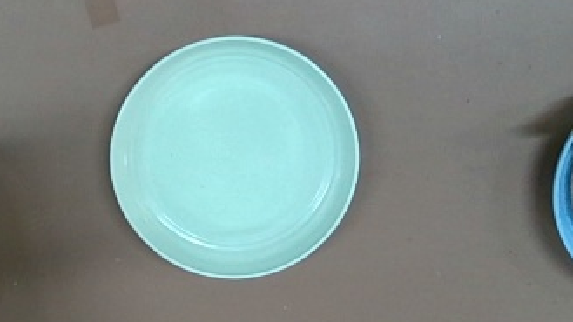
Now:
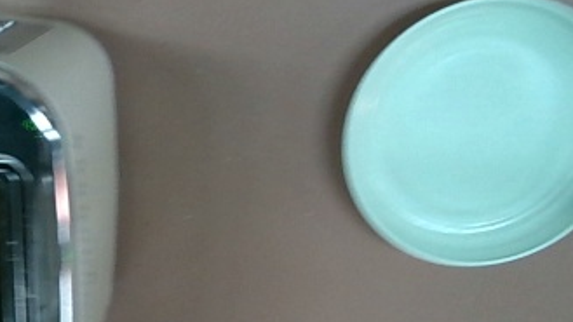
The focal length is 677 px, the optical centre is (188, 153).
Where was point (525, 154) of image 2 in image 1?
[283, 167]
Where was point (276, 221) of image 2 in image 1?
[91, 272]
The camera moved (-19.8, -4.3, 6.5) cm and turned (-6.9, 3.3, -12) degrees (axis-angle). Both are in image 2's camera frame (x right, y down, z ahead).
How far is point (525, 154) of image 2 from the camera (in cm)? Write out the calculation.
Same point in image 1: (283, 167)
Lens distortion: small
Without the rotation = (283, 167) rotated by (6.9, -3.3, 12) degrees = (248, 101)
Parallax in x = 248 - 525 = -277 px
Pixels from centre = 248 - 188 = 60 px
Depth = (focal length · move right - pixels from centre · move ahead) / parallax = (677 · (-19.8) - 60 · 6.5) / (-277) = (-13404.6 - 390) / (-277) = -13794.6 / (-277) = 49.8 cm
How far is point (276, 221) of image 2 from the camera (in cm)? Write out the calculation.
Same point in image 1: (91, 272)
Lens distortion: small
Without the rotation = (91, 272) rotated by (6.9, -3.3, 12) degrees = (38, 164)
Parallax in x = 38 - 276 = -238 px
Pixels from centre = 38 - 188 = -150 px
Depth = (focal length · move right - pixels from centre · move ahead) / parallax = (677 · (-19.8) - (-150) · 6.5) / (-238) = (-13404.6 - (-975)) / (-238) = -12429.6 / (-238) = 52.2 cm
